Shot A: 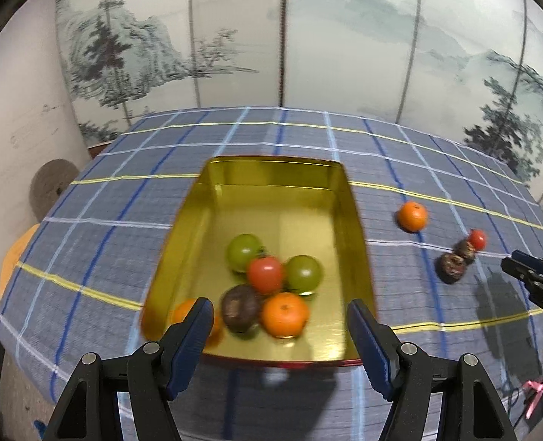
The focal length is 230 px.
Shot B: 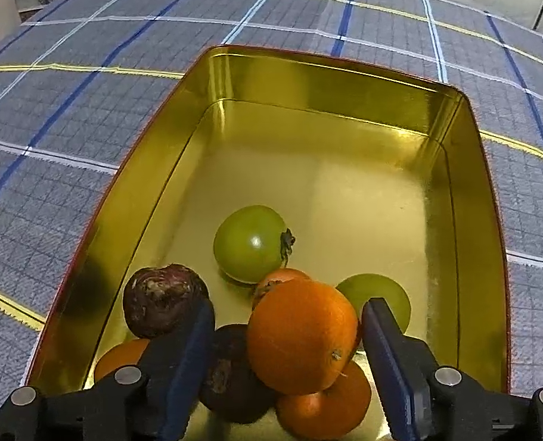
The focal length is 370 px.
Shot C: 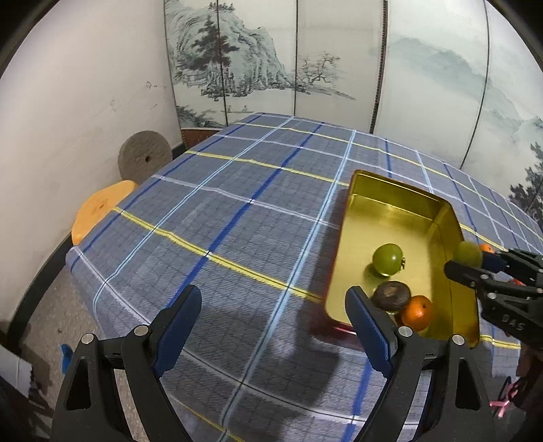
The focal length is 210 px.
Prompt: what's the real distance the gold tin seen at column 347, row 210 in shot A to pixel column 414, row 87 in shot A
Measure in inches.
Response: 33.7 inches

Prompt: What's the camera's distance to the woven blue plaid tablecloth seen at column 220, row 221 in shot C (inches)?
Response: 11.1 inches

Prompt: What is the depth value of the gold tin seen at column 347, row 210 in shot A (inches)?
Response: 10.0 inches

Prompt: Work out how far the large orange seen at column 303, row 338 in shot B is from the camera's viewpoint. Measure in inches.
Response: 4.2 inches

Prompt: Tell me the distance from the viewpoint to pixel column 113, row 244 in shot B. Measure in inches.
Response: 6.4 inches

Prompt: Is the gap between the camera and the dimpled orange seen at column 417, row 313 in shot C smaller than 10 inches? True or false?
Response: true

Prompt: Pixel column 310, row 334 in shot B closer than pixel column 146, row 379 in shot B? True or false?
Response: false

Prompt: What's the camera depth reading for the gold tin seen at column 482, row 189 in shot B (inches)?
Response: 6.6 inches

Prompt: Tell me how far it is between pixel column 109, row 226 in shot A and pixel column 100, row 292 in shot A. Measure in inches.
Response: 4.3 inches

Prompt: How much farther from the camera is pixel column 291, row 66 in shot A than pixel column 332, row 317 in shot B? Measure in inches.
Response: 25.3 inches

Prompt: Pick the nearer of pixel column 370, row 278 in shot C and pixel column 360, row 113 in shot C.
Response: pixel column 370, row 278 in shot C

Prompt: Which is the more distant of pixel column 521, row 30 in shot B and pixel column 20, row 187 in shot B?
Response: pixel column 521, row 30 in shot B

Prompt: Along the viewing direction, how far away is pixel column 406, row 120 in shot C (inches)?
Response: 27.0 inches

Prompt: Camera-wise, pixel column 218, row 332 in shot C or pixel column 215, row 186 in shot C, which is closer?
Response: pixel column 218, row 332 in shot C

